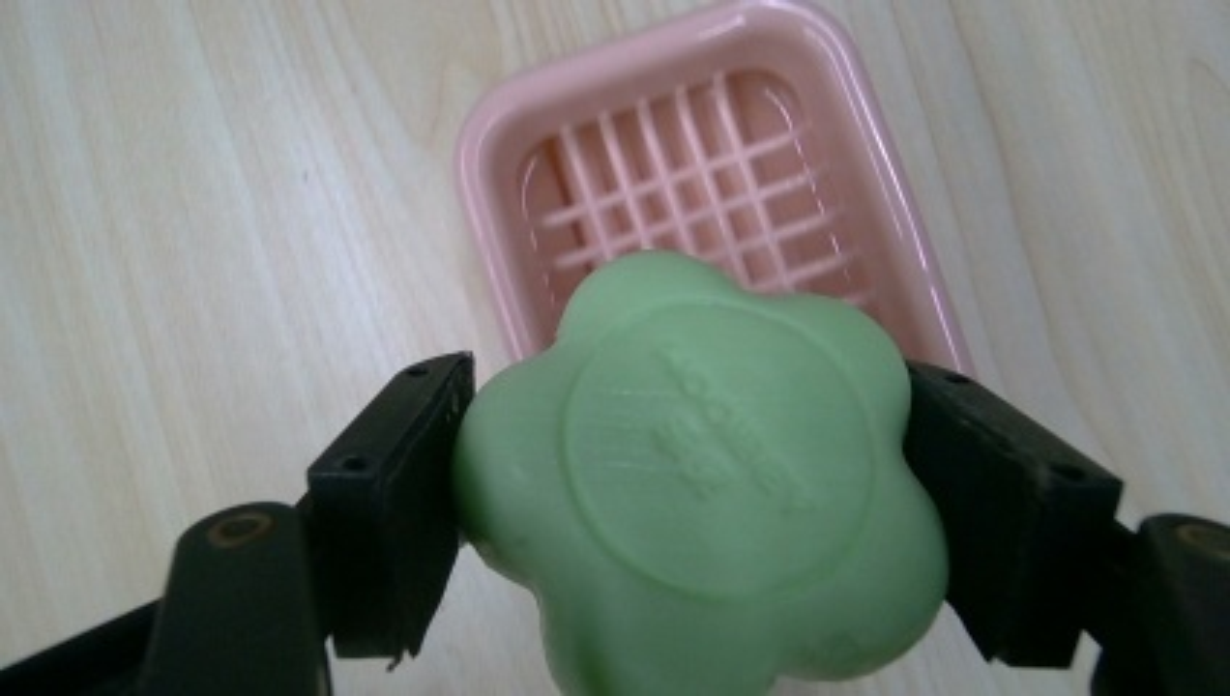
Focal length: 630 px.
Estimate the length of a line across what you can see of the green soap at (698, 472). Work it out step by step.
Physical span: about 5.2 cm
Edge pixels: (463, 514), (900, 437)
Span in the image = sqrt((900 - 463)^2 + (514 - 437)^2) = 444 px
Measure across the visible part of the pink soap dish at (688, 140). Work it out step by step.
Physical span: about 8.3 cm
Edge pixels: (501, 301), (897, 169)
Span in the image = sqrt((897 - 501)^2 + (301 - 169)^2) = 417 px
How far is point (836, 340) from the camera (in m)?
0.076
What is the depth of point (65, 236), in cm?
16.5
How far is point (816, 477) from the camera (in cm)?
6.7
